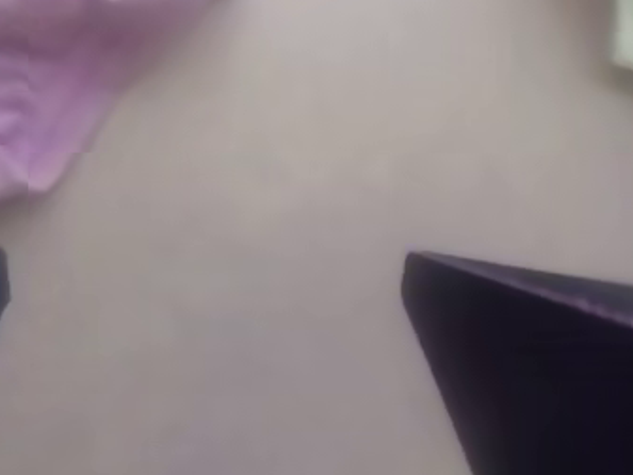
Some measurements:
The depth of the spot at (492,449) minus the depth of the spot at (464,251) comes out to -16.1 cm.
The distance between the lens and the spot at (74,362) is 22.0 cm.
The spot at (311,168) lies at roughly 23.7 cm from the camera.
